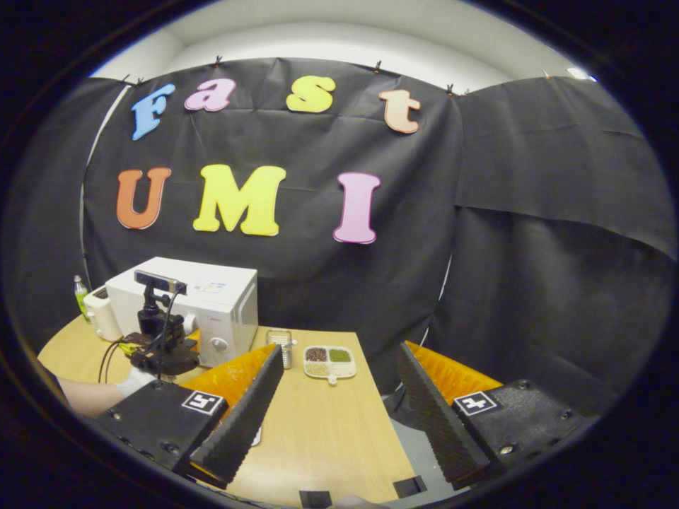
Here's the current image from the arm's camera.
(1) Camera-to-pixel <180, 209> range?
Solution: 720 mm.
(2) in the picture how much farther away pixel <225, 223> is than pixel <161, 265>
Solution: 219 mm.
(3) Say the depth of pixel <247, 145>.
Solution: 736 mm.
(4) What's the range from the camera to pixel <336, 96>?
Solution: 720 mm.
